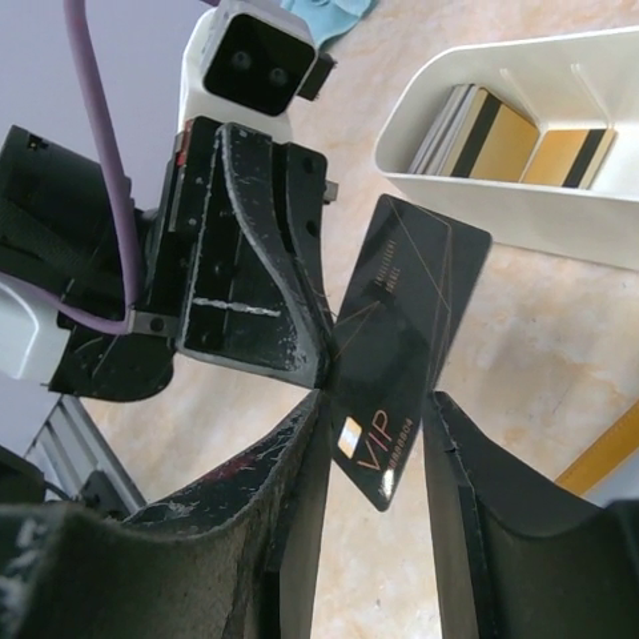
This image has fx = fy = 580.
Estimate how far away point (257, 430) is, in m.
0.47
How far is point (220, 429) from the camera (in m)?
0.51
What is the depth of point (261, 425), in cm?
47.2
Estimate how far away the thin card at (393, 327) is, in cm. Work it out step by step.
Actual size ~ 8.3 cm
Opposite edges: (340, 466), (437, 215)
Size in the image = sqrt((437 - 340)**2 + (466 - 215)**2) = 269 px
Distance = focal length * actual size / size in the image = 580 * 8.3 / 269 = 17.9 cm
